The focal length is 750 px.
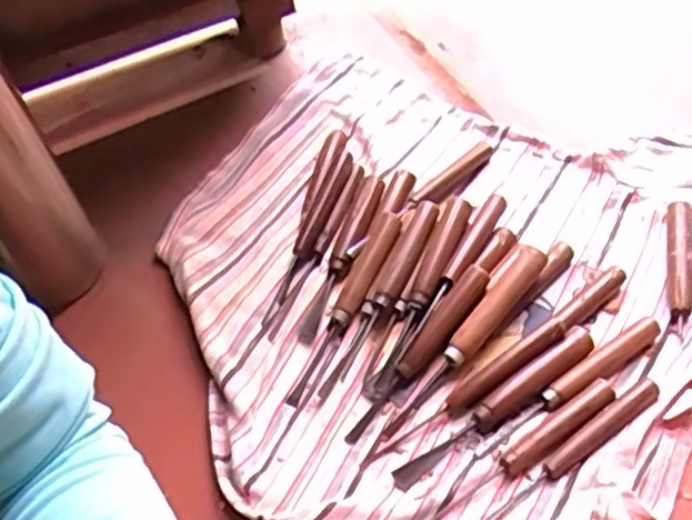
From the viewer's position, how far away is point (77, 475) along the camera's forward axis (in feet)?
0.945

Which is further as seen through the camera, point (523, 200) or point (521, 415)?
point (523, 200)

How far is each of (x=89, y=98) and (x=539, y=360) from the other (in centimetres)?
59.0

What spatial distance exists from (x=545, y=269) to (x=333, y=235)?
191mm

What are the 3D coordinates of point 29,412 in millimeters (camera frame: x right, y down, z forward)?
(-117, 56, 280)

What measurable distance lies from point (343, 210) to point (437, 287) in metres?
0.131

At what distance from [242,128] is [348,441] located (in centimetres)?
38.6

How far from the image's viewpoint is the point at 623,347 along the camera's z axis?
1.961 ft

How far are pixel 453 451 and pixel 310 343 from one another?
5.93 inches

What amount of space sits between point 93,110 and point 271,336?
39.5 centimetres

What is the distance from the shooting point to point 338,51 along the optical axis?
0.883m

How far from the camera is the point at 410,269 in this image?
2.110 ft

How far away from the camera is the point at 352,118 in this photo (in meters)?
0.822

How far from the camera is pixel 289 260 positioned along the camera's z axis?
68.5 centimetres

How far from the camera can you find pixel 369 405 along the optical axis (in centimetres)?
59.2

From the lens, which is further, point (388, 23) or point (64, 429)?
point (388, 23)

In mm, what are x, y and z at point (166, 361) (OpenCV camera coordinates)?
(-151, 86, 636)

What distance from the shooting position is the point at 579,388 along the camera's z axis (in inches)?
22.78

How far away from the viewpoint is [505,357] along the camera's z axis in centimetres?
59.6

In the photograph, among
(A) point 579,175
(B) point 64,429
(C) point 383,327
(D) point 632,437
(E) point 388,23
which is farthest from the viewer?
(E) point 388,23

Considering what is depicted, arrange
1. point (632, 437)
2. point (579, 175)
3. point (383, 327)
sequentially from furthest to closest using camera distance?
point (579, 175) → point (383, 327) → point (632, 437)

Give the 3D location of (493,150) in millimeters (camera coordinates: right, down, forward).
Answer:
(152, -112, 774)
